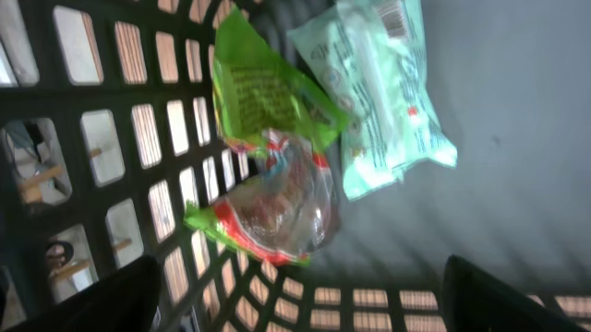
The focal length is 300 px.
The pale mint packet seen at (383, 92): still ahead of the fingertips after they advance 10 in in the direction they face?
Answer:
No
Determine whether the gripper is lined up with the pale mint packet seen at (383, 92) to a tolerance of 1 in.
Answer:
No
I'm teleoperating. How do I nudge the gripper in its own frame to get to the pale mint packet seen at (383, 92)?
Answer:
Right: 2.1 in, up: 1.3 in, forward: 4.5 in
